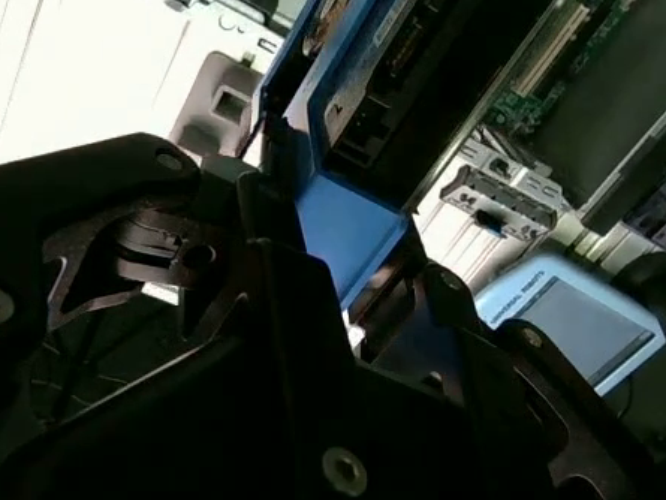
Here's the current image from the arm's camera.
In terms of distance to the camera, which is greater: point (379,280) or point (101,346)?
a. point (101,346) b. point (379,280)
a
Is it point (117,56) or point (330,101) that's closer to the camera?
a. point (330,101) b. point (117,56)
a
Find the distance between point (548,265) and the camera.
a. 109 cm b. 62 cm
b
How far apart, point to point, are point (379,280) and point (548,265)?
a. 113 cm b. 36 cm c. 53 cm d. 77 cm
c
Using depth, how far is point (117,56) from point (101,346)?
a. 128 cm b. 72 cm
a
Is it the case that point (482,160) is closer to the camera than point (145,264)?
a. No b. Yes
a
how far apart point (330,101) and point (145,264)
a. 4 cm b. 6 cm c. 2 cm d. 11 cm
b
